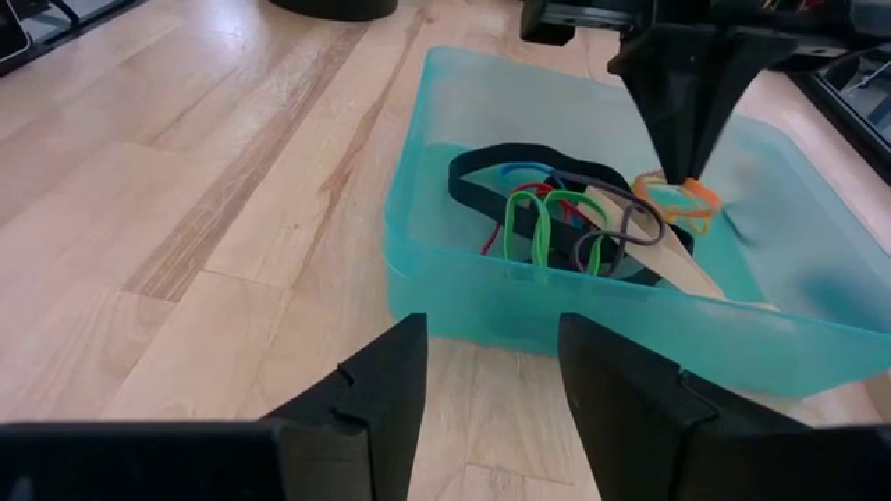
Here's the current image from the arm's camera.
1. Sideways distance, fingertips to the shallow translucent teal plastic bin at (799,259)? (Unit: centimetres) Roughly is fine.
Roughly 20 cm right.
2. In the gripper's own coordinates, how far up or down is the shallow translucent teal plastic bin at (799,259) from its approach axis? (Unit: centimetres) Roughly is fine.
Shift 4 cm down.
